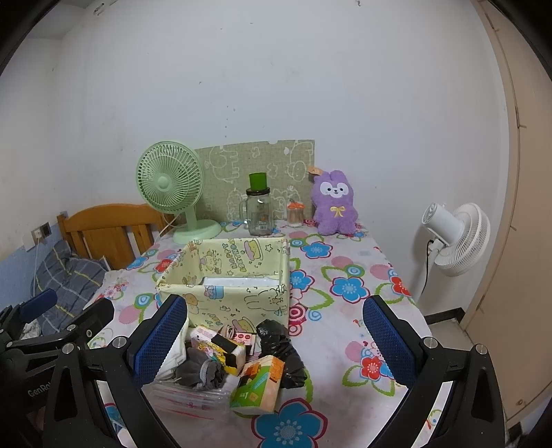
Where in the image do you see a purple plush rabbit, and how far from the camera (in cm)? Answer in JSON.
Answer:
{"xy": [335, 203], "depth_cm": 61.2}

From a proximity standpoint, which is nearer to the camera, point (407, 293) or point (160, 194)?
point (407, 293)

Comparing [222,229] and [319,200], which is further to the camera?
[222,229]

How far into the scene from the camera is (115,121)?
629 mm

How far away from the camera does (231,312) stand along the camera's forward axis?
285 millimetres

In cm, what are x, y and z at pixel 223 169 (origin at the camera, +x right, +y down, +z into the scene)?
(-18.1, -23.8, 71.6)

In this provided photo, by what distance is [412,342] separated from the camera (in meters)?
0.06

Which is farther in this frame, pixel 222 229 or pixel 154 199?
pixel 222 229

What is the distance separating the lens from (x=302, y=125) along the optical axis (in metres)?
0.64

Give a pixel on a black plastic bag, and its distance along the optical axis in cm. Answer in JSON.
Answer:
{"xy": [279, 348], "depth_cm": 25.1}

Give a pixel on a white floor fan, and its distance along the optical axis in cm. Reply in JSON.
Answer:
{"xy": [455, 238], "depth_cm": 54.1}

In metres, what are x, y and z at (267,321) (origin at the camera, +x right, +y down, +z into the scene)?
(-0.010, 0.116, 0.273)

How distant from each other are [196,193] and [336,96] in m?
0.55

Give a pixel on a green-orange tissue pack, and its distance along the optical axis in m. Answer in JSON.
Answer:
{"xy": [259, 386], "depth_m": 0.186}

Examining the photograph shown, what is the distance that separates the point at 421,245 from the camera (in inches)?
30.54

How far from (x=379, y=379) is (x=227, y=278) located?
340mm

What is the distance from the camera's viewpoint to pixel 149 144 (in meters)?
0.68

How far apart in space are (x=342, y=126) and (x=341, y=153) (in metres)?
0.10

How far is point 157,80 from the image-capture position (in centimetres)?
56.5

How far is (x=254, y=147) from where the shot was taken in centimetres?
68.0

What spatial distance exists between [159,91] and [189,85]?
13.4 cm

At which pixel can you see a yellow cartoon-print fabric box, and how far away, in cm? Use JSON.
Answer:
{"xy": [238, 276], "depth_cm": 42.7}
